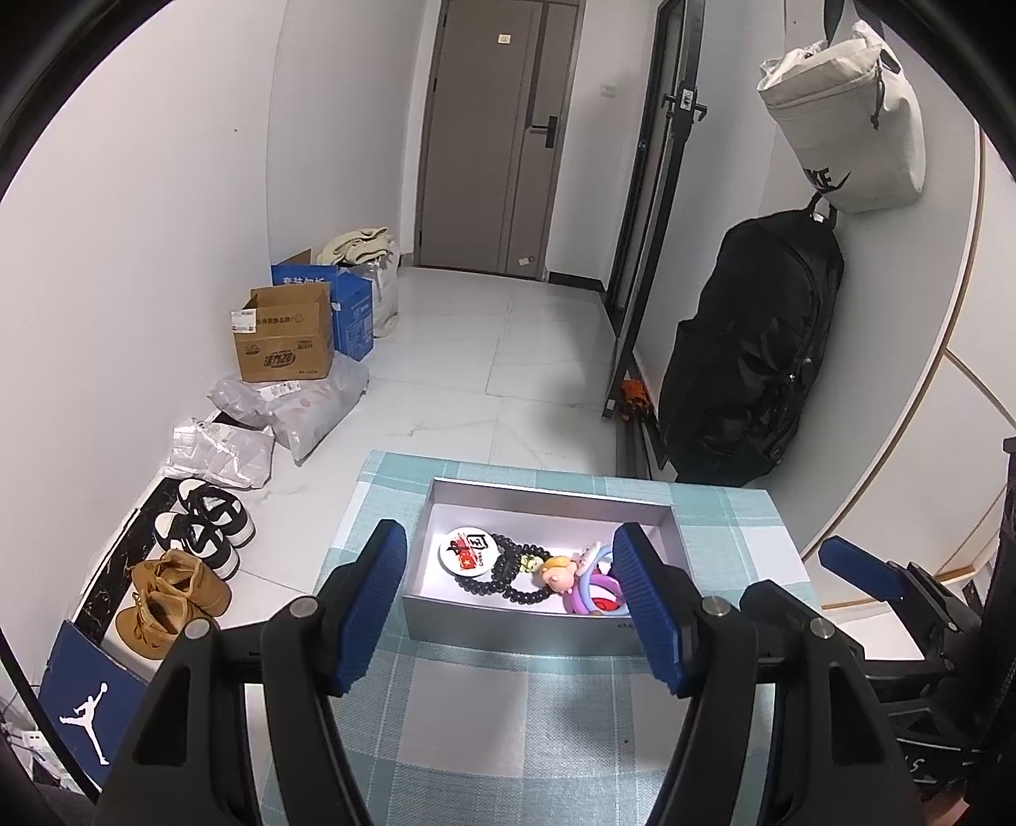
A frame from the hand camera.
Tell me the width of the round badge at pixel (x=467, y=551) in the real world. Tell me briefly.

Around 40 mm, I'd say.

